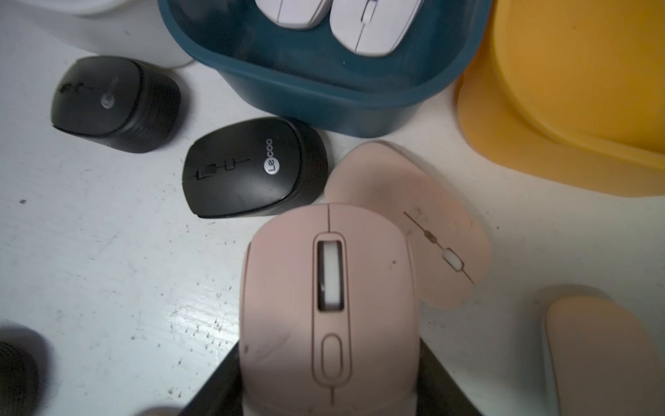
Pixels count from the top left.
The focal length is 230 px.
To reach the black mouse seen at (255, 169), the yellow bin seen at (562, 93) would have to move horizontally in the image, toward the left.
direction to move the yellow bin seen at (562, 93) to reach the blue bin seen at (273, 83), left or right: left
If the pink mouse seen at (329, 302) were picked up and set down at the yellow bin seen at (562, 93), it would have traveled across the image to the right.
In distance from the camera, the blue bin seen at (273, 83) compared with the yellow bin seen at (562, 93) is closer.
